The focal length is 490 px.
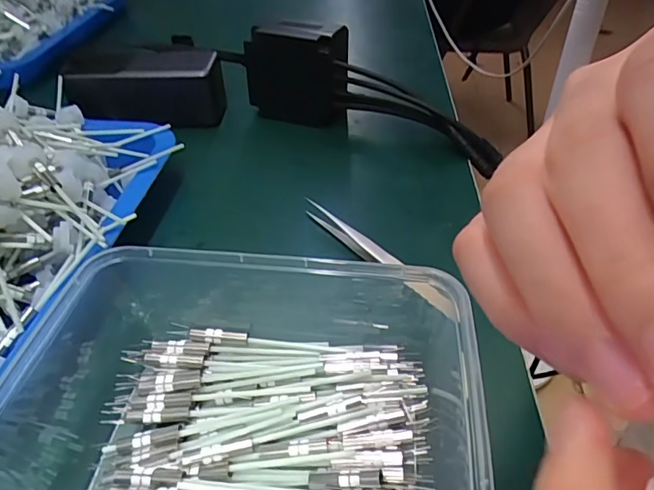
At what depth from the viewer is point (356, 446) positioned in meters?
0.199

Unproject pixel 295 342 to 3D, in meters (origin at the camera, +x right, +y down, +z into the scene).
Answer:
(-0.015, 0.047, 0.237)

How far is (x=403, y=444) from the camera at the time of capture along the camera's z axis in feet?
0.647

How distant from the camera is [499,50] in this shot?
1.748 m

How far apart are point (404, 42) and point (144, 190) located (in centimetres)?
54.4

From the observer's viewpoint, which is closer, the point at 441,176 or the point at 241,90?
the point at 441,176

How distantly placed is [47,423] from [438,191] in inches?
11.16

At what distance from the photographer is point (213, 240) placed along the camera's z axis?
0.335 metres

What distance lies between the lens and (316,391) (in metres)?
0.219

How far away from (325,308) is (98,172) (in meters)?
0.179

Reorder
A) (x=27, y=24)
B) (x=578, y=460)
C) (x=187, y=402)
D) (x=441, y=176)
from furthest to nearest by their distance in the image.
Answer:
(x=27, y=24) → (x=441, y=176) → (x=187, y=402) → (x=578, y=460)

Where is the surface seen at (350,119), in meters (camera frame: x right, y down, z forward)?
(0.021, -0.110, 0.432)

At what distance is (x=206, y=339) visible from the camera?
0.781ft

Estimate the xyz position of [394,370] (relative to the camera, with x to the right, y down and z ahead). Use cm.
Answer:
(3.0, 5.7, 22.3)

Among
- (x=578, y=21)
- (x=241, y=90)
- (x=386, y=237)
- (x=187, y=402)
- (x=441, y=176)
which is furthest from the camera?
(x=578, y=21)

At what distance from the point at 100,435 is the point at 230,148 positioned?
26.6 centimetres

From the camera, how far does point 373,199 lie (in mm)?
362

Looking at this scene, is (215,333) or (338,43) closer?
(215,333)

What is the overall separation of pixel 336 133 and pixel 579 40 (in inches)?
18.16

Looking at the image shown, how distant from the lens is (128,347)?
0.237 meters

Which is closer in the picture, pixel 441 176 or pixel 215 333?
pixel 215 333

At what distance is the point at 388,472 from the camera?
0.188m

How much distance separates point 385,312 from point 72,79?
1.085ft
